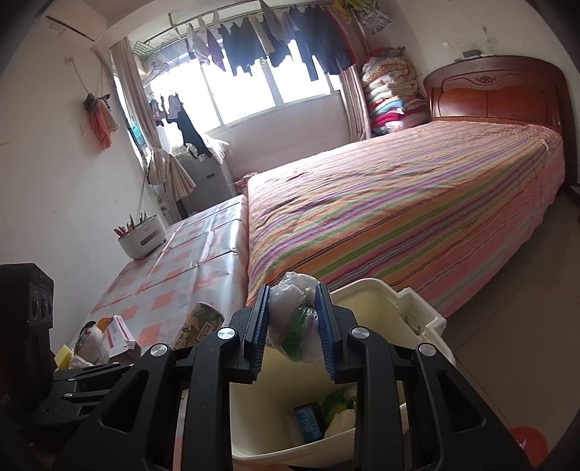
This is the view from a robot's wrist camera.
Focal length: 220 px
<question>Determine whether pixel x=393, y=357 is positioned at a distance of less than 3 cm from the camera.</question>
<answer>No</answer>
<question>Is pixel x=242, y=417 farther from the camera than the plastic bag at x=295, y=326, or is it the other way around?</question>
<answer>Pixel x=242, y=417</answer>
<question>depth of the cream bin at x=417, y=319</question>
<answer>19.4 cm</answer>
